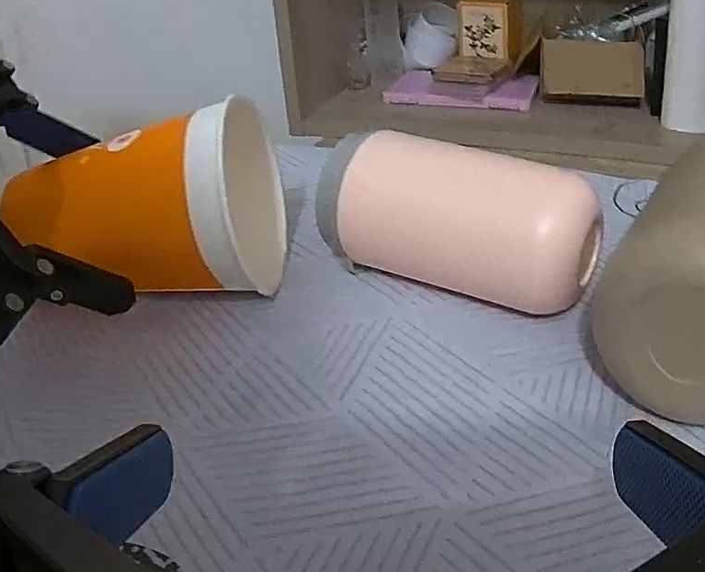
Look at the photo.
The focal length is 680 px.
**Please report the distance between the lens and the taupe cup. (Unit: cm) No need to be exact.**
~18cm

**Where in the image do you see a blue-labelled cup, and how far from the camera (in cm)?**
I don't see a blue-labelled cup.

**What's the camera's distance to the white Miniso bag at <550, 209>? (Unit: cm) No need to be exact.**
No white Miniso bag in view, so I can't say.

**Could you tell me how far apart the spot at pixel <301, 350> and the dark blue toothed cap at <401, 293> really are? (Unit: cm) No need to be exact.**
There isn't a dark blue toothed cap in this view.

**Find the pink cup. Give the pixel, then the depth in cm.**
<464, 222>, 27cm

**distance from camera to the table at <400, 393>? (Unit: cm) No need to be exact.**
~25cm

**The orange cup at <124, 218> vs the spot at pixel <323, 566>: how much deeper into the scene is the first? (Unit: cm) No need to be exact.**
~8cm

